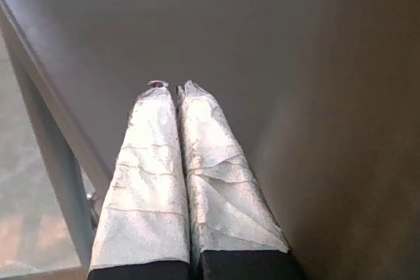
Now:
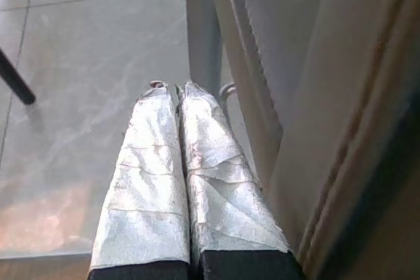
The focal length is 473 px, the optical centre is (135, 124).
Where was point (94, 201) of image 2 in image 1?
[27, 230]
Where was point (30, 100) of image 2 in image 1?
out of view
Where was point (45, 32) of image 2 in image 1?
out of view
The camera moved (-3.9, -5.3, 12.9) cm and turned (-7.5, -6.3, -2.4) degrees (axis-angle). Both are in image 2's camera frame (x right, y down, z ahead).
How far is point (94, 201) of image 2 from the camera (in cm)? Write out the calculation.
In image 1: (27, 230)
Lens distortion: small
Corrected for the turn = (27, 230) rotated by (7.5, 6.3, 2.4) degrees = (79, 162)
Disparity in y = 162 - 201 = -39 px
Pixels from centre = 162 - 124 = 38 px
Depth = (focal length · move down - pixels from centre · move ahead) / disparity = (473 · (-5.3) - 38 · 12.9) / (-39) = (-2506.9 - 490.2) / (-39) = -2997.1 / (-39) = 76.8 cm
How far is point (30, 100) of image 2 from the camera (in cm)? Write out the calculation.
In image 1: out of view, so can't triangulate
Depth ≈ 90.2 cm
